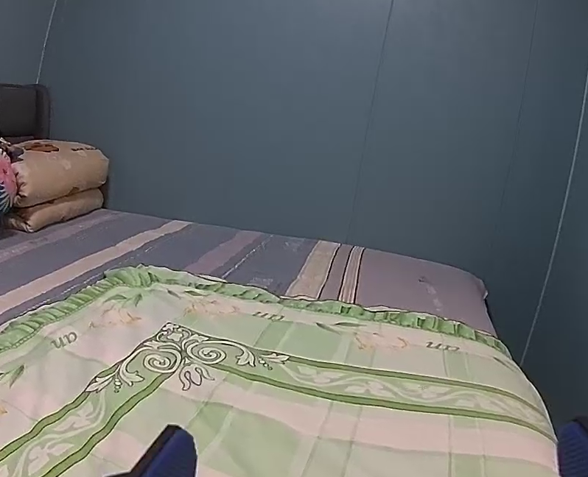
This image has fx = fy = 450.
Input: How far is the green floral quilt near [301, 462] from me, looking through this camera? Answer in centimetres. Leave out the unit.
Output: 50
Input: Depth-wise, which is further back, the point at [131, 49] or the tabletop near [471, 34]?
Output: Not visible
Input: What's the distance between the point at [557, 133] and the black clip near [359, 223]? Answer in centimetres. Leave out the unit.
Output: Not in the image
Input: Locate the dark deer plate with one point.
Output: Dark deer plate not visible
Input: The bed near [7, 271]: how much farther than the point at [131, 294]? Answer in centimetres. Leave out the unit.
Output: 18
